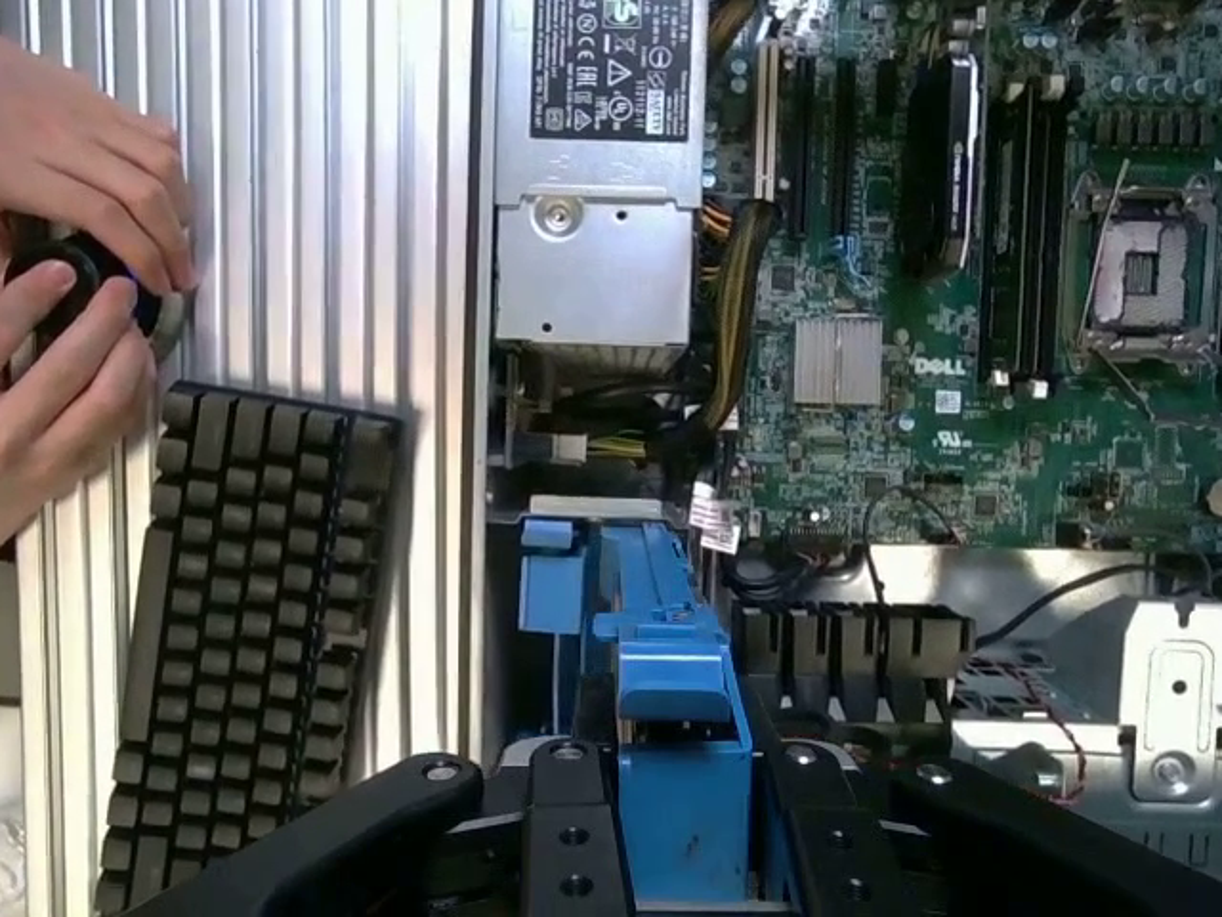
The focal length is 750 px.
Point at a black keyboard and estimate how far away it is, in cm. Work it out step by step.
Pixel: (256, 593)
Edges: (131, 647), (360, 679)
Size in the image = sqrt((360 - 131)^2 + (679 - 647)^2) = 231 px
Real size: about 12.0 cm
Depth = focal length * real size / size in the image = 750 * 12.0 / 231 = 39.0 cm
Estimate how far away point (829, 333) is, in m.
0.379
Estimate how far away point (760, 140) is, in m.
0.371
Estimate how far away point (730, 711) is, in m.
0.121
